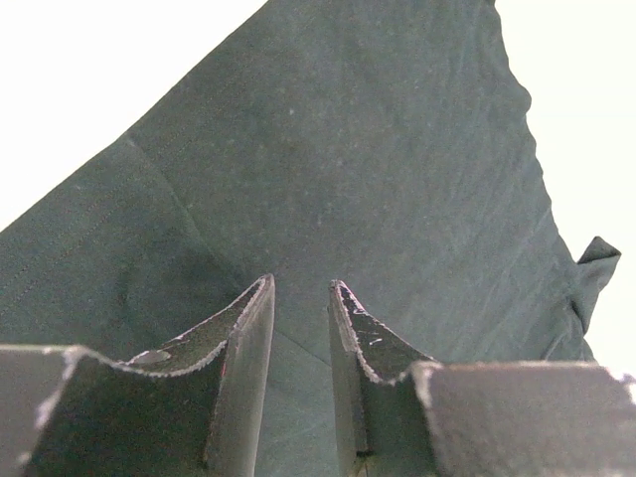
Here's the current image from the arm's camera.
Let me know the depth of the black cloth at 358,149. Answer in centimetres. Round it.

I'd say 24 cm.

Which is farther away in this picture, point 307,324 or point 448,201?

Point 448,201 lies farther out.

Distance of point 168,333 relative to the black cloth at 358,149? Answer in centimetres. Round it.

It comes to 15 cm.

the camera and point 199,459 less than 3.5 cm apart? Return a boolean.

false

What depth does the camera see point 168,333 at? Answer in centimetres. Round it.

Depth: 20 cm.

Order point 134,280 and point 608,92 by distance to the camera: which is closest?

I'd say point 134,280.

